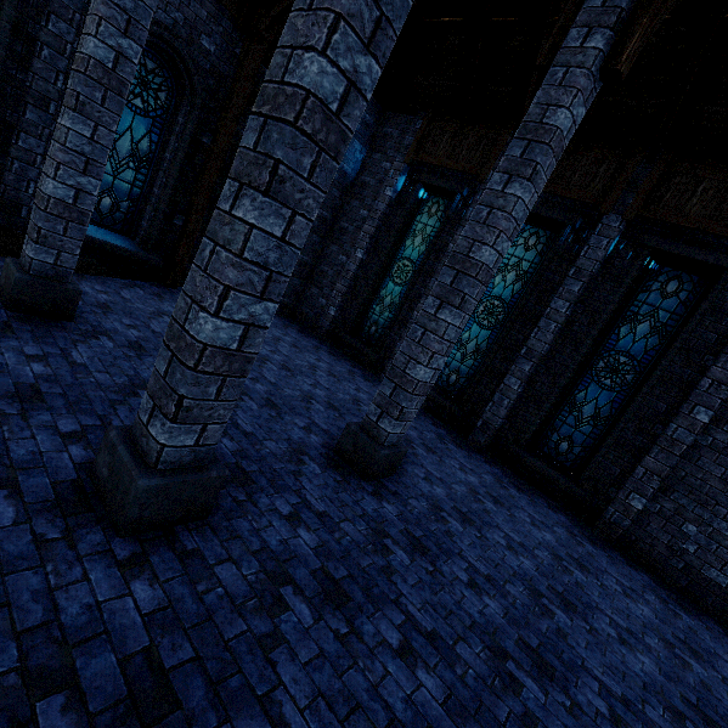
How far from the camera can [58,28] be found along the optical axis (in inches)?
260

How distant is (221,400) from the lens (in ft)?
9.35

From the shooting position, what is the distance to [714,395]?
6.92 meters

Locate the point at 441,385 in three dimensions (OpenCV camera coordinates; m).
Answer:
(2.07, 0.59, 10.43)

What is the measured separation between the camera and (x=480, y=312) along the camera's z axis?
10.0m

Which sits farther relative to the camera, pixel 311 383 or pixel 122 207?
pixel 122 207

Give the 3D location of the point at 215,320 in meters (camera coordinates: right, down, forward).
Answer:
(-0.97, -0.28, 2.52)

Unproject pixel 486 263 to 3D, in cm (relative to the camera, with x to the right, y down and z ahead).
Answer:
(148, -122, 475)

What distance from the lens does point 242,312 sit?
2.62 m

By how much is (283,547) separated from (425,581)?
153 centimetres

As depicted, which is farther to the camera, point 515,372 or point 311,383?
point 515,372

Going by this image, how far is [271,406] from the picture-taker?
19.7ft

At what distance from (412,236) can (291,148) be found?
9676 millimetres

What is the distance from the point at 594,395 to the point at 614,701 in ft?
19.7

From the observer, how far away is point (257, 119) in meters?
2.43

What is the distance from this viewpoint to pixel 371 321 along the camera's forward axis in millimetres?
12009

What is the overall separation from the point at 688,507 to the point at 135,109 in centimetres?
1323

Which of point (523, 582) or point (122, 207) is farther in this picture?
point (122, 207)

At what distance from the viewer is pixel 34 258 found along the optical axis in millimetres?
4886

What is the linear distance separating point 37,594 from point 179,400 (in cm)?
130

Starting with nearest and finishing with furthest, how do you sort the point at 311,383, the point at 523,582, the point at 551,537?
the point at 523,582 < the point at 551,537 < the point at 311,383

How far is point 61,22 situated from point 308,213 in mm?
7751

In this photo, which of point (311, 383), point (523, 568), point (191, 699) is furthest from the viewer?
point (311, 383)
